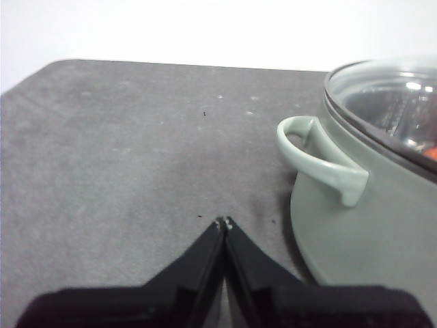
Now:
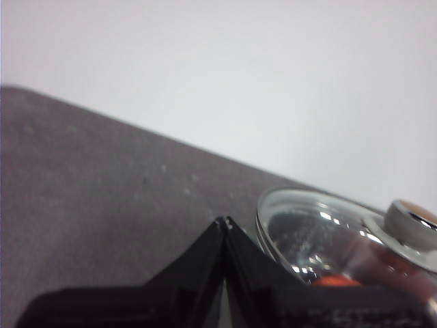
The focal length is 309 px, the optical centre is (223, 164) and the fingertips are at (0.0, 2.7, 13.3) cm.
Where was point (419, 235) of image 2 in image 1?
out of view
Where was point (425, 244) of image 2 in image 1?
out of view
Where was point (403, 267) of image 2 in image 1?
out of view
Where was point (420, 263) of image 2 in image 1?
out of view
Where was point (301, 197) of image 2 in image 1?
[377, 69]
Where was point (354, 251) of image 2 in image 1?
out of view
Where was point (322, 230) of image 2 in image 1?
[413, 105]
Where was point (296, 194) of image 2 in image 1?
[369, 66]
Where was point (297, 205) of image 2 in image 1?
[375, 81]
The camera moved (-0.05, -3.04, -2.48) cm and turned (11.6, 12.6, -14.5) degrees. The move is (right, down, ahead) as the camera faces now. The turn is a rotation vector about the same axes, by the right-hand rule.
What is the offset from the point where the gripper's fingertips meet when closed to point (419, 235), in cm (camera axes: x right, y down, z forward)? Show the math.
Same point in image 1: out of view, so can't triangulate
Depth by eye ≈ 23.5 cm
Right of the camera = (x − centre x) × depth / focal length = (419 − 223) × 23.5 / 309 = 14.9 cm
Down from the camera = (y − centre y) × depth / focal length = (235 − 164) × 23.5 / 309 = 5.4 cm
Offset = (right, down, depth) − fingertips = (14.9, 5.4, 23.5) − (0.0, 2.7, 13.3) = (14.9, 2.7, 10.2) cm
Would closing now pinch that exact spot? no
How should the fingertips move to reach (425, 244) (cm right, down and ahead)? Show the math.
Same point in image 1: out of view, so can't triangulate
Depth by eye ≈ 23.4 cm
Right of the camera = (x − centre x) × depth / focal length = (425 − 223) × 23.4 / 309 = 15.3 cm
Down from the camera = (y − centre y) × depth / focal length = (244 − 164) × 23.4 / 309 = 6.1 cm
Offset = (right, down, depth) − fingertips = (15.3, 6.1, 23.4) − (0.0, 2.7, 13.3) = (15.3, 3.4, 10.1) cm
Would closing now pinch that exact spot? no
